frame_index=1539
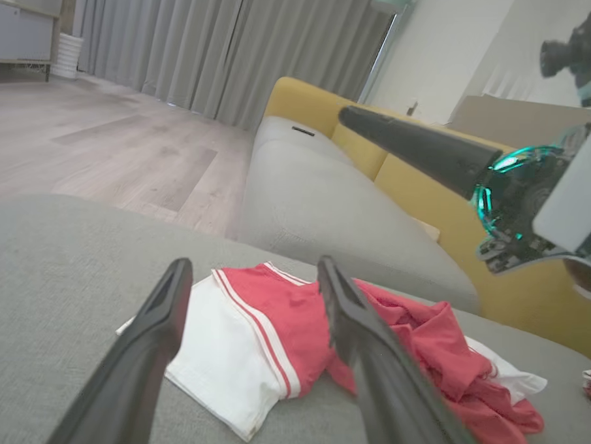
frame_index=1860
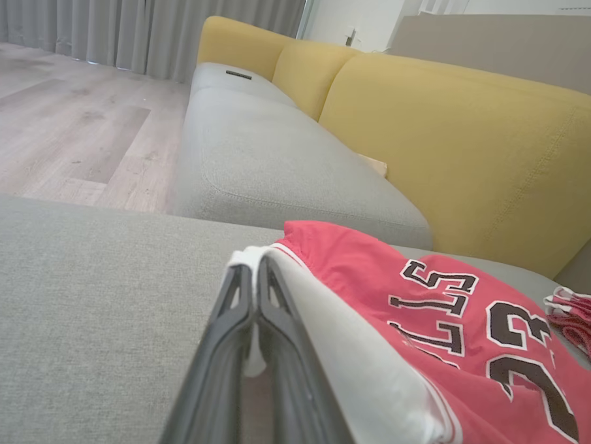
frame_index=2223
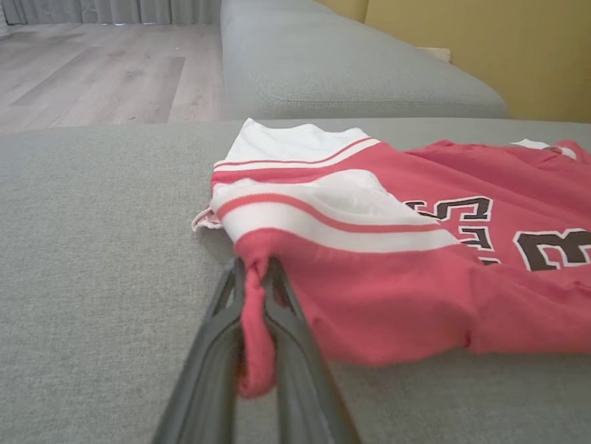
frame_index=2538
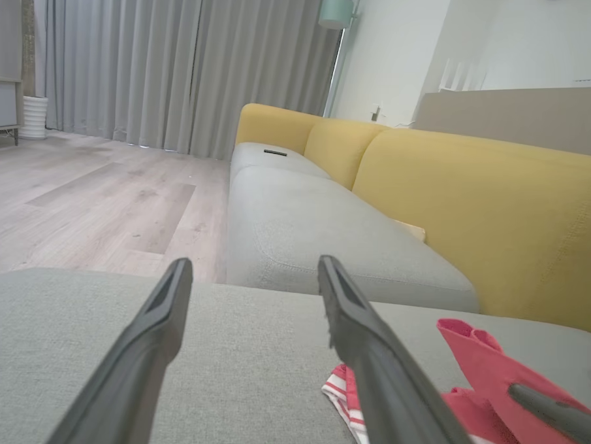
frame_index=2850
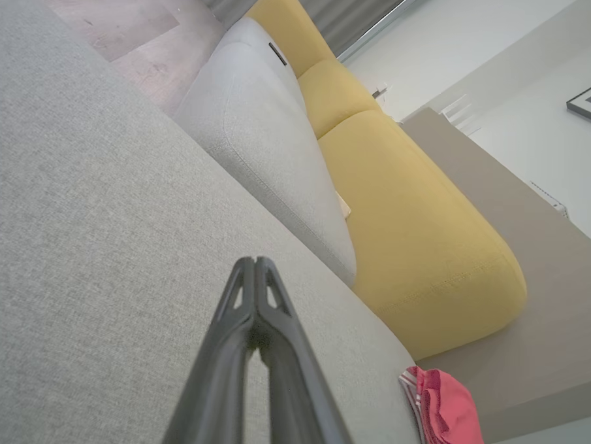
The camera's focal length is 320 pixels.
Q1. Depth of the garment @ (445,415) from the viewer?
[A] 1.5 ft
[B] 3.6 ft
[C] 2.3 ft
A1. A

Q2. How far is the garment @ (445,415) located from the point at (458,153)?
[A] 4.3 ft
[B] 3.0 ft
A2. A

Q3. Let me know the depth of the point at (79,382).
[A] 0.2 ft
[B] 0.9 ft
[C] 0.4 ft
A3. C

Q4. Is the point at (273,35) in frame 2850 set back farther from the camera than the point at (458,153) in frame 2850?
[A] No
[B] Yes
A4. B

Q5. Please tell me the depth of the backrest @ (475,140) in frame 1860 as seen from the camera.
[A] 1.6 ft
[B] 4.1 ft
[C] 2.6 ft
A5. C

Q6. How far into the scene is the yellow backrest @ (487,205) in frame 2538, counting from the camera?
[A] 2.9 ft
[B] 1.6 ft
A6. A

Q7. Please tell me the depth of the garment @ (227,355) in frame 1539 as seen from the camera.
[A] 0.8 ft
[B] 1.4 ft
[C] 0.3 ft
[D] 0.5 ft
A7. A

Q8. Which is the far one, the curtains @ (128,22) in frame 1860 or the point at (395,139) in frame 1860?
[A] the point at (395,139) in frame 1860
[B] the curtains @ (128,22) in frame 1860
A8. B

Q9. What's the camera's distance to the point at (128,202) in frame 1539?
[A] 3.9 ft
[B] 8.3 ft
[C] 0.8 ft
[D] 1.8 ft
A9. A

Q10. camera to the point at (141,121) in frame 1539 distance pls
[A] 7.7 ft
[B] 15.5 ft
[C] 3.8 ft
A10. A

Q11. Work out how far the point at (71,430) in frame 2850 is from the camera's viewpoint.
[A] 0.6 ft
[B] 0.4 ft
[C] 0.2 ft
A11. B

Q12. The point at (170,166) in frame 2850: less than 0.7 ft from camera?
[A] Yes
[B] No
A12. B

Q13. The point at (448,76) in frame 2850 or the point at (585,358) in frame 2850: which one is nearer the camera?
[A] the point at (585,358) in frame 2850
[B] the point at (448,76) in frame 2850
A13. A

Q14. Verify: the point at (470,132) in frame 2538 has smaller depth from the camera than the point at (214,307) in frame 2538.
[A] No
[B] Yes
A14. A

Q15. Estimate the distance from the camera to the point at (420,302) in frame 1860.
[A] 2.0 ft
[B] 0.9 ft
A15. B

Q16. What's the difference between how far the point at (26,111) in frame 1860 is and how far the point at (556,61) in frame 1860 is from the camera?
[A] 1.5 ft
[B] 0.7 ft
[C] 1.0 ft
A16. A

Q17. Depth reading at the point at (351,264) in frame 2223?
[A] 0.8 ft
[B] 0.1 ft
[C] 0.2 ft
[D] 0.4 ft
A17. D

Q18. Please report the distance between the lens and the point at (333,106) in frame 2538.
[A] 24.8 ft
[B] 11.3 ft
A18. B

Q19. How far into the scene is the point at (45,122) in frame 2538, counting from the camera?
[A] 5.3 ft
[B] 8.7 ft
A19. B

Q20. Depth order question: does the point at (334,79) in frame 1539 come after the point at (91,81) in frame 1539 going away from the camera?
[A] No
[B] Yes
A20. B

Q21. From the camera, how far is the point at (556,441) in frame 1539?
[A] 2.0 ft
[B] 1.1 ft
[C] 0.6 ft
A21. B

